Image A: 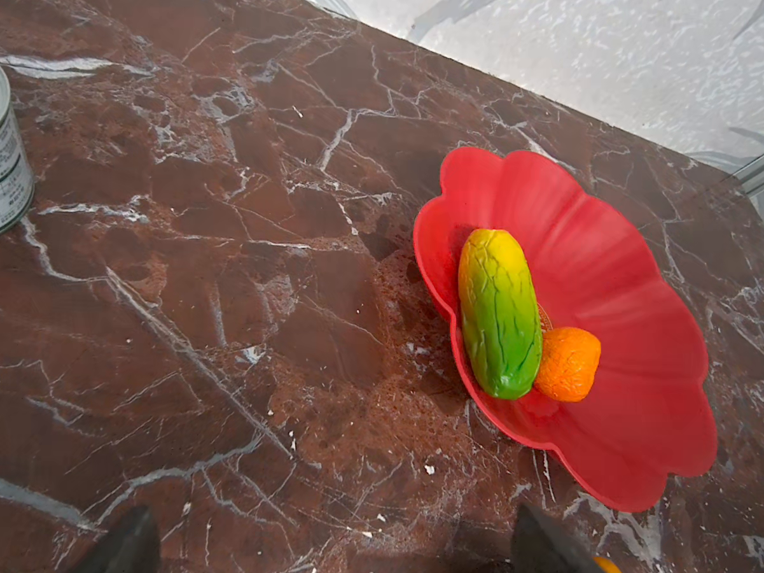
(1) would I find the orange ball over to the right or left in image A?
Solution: right
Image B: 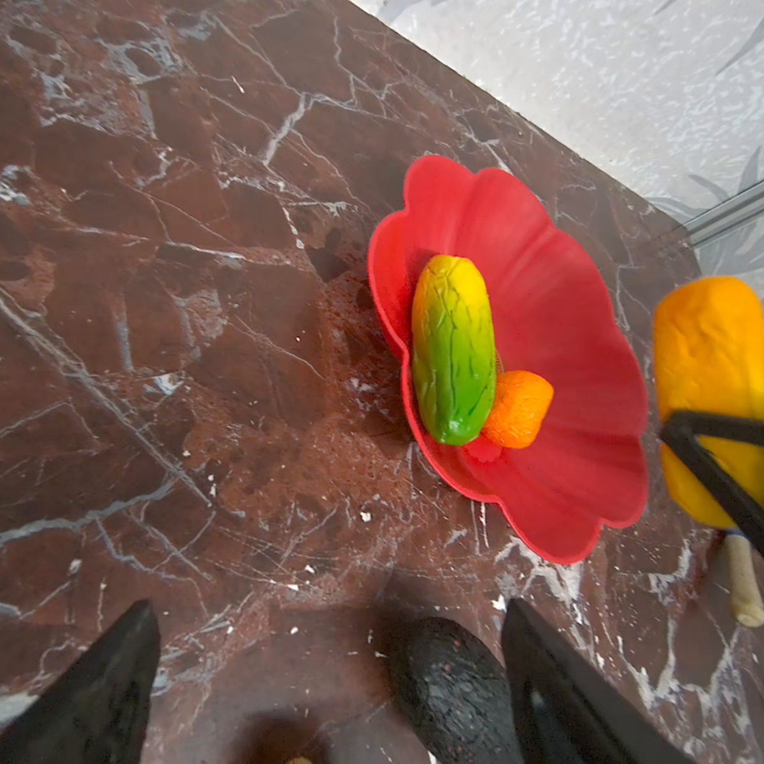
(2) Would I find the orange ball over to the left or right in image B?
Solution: right
